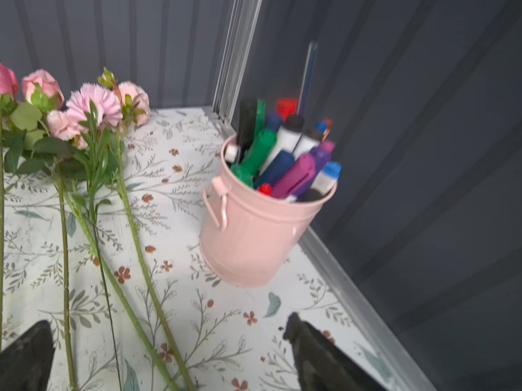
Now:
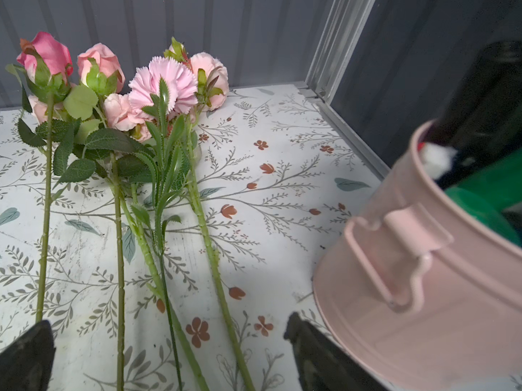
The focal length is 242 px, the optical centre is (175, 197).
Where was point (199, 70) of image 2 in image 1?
[126, 95]
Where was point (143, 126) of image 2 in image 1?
[80, 136]
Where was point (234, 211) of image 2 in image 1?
[151, 198]
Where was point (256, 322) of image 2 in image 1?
[162, 264]
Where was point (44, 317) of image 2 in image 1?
[1, 279]
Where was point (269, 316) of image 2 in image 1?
[171, 260]
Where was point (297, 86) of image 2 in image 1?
[204, 110]
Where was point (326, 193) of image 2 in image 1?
hidden
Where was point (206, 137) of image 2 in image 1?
[133, 146]
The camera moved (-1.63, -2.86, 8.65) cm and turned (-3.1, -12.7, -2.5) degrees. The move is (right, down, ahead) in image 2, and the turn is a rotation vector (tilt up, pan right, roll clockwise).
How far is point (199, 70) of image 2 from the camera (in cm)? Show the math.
Match in image 1: (126, 95)
Lens distortion: small, but non-square pixels can throw off triangulation
Depth by eye ≈ 28.2 cm
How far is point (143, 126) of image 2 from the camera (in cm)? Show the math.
Match in image 1: (80, 136)
Lens distortion: small
Without the rotation = (80, 136) rotated by (3.1, 12.7, 2.5) degrees = (140, 123)
Shift in x = 140 - 143 = -3 px, too small to triangulate
Depth by eye ≈ 24.8 cm
